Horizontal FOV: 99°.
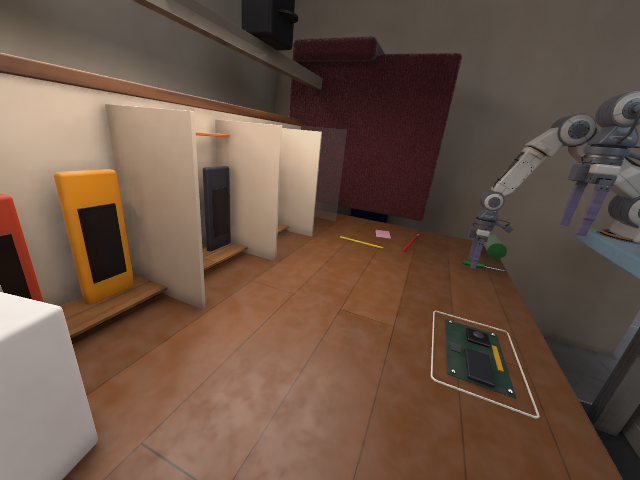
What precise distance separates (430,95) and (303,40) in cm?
73.0

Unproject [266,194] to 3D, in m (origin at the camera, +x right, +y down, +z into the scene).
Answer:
(-0.174, -0.148, 0.886)

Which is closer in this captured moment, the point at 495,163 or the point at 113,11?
the point at 113,11

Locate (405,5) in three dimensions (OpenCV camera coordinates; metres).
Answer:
(0.534, -1.465, 1.700)

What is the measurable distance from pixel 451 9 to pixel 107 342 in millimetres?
2258

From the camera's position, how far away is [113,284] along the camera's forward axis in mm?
633

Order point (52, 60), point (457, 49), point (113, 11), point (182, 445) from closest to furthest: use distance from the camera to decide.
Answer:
point (182, 445) → point (52, 60) → point (113, 11) → point (457, 49)

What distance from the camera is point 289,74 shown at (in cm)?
122.3

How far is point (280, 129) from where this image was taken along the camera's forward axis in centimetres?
80.2

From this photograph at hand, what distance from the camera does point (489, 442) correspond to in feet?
1.39

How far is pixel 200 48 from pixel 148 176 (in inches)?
50.25

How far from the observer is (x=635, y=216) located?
2.741ft

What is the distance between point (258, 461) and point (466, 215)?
1.96m

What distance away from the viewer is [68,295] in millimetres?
609

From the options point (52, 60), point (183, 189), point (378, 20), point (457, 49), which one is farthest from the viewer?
point (378, 20)

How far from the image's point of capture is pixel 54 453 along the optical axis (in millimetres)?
311

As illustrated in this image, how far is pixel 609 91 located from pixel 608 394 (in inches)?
60.14

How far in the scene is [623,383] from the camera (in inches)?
38.10

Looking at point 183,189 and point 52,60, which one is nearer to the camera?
point 183,189

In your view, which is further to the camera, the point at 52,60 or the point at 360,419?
the point at 52,60

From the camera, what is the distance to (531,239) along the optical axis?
1.80 m

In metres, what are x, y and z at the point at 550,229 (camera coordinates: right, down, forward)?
(1.476, -0.067, 1.742)

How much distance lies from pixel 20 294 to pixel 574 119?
141.3cm
